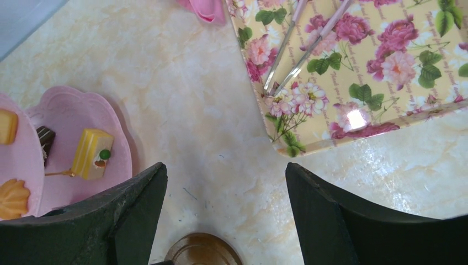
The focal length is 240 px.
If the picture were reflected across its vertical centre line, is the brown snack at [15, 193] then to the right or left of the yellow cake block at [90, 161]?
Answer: Right
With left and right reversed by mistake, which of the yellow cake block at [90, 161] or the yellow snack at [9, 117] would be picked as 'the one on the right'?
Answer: The yellow snack
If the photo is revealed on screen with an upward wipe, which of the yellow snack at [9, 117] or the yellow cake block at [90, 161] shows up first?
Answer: The yellow cake block
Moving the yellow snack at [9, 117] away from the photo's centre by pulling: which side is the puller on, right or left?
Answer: Left
